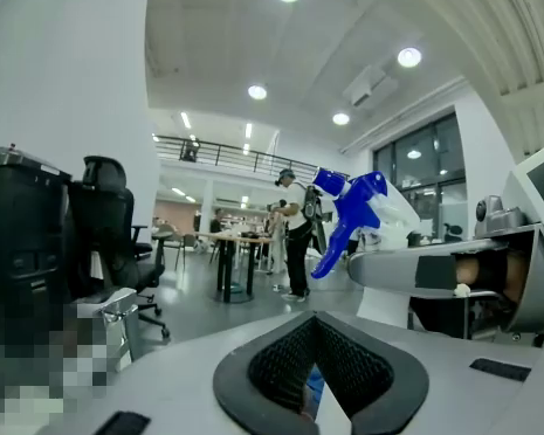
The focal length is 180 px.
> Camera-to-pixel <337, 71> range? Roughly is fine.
Approx. 4.1 m.
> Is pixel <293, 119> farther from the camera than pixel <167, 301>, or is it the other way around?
Pixel <293, 119>.
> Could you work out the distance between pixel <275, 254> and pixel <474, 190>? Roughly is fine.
Approx. 4.5 m.
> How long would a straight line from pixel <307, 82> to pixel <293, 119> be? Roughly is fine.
Approx. 1.6 m.
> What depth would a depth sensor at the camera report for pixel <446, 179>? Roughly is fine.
Approx. 3.0 m.
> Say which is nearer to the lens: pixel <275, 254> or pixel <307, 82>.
Pixel <275, 254>.
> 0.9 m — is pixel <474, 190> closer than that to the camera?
No.
